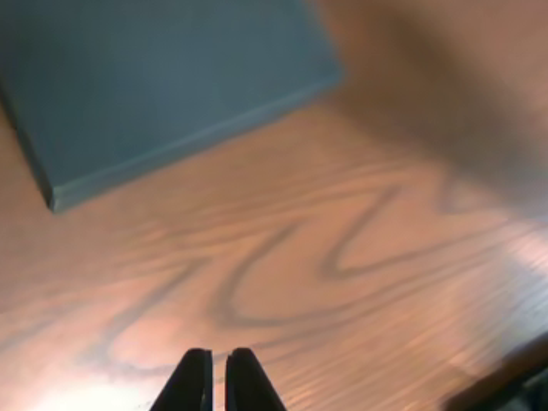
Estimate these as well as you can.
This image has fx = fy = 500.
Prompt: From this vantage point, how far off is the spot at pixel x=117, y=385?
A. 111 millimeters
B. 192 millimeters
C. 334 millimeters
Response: C

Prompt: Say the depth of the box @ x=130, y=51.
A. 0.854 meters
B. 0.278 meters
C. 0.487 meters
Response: B

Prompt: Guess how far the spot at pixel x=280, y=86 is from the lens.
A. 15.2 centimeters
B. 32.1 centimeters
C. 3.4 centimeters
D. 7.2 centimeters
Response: B

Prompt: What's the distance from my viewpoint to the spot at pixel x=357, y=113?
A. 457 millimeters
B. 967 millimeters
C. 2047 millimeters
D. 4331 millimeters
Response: A

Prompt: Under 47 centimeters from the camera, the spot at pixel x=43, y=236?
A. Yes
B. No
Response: A

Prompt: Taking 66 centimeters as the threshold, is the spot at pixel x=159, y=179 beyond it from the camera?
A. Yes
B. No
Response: B

